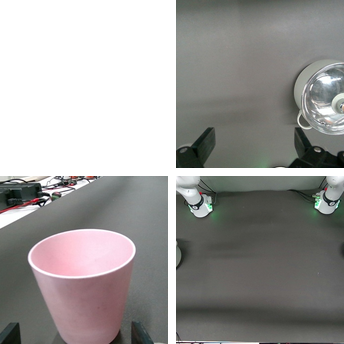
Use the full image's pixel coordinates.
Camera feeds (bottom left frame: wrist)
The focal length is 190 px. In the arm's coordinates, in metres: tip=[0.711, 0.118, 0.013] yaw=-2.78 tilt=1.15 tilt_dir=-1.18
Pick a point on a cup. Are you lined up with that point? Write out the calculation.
Cup: at (83, 285)
Spot straight below the gripper: (77, 340)
Error right in the picture ~ 0.014 m
Error up in the picture ~ -0.023 m (measured parallel to the ground, though from here the point appears above the landing spot)
Picture right, in the arm's axes = (cos(yaw), sin(yaw)) = (cos(-2.78), sin(-2.78)) = (-0.935, -0.354)
Picture up, in the arm's axes = (-sin(yaw), cos(yaw)) = (0.354, -0.935)
Move = error right * picture right + error up * picture up = 0.014 * (-0.935, -0.354) + (-0.023) * (0.354, -0.935) = (-0.021, 0.017) m
Goal = tip + move = (0.711, 0.118) + (-0.021, 0.017) = (0.690, 0.135) m
Distance to move = sqrt((-0.021)**2 + 0.017**2) = 0.027 m
Lined up (within 0.02 m)? 0.027 >= 0.02, so no
